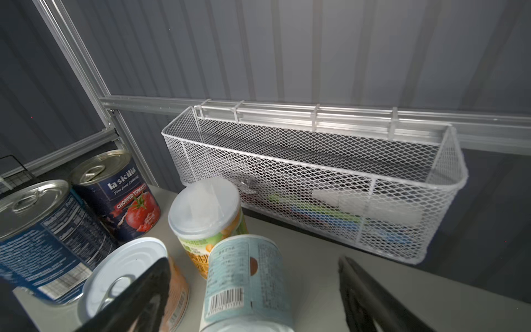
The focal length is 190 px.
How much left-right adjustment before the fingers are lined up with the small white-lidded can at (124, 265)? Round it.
left: 12 cm
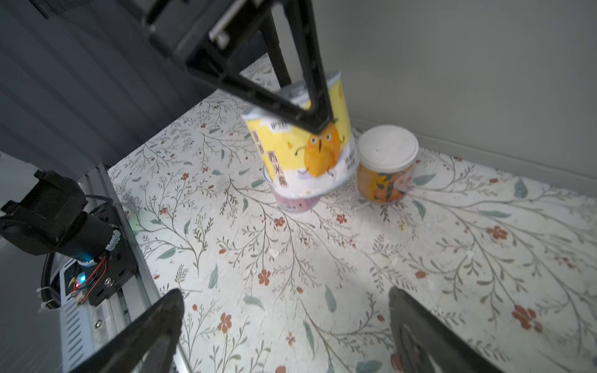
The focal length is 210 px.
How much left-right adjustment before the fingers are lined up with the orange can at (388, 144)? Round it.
right: 12 cm
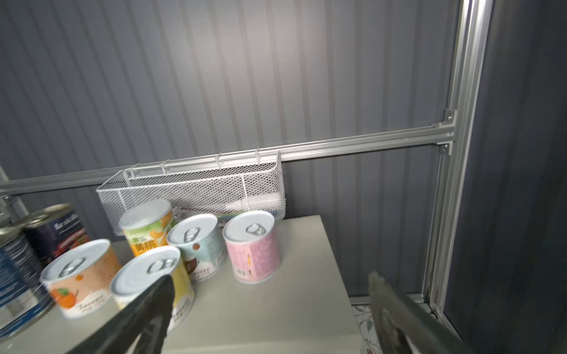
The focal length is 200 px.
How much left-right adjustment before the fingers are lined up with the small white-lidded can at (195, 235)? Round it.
left: 11 cm
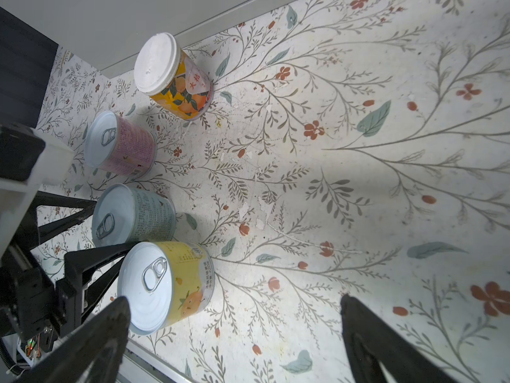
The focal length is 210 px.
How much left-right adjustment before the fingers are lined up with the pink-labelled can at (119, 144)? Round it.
left: 15 cm
